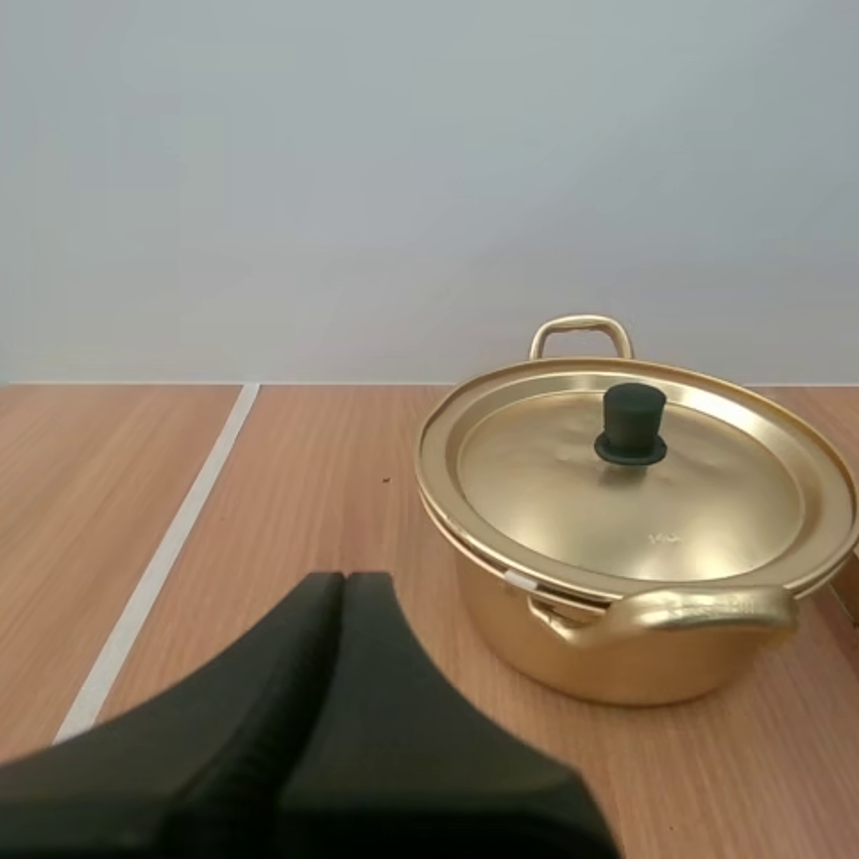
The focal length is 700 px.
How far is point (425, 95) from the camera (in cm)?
40.0
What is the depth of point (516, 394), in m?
0.33
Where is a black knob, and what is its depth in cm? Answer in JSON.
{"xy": [630, 439], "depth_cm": 26.7}
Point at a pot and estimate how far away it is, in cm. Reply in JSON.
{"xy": [637, 514], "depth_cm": 24.7}
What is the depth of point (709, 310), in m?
0.46
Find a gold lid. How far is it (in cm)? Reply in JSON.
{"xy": [750, 500], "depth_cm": 25.6}
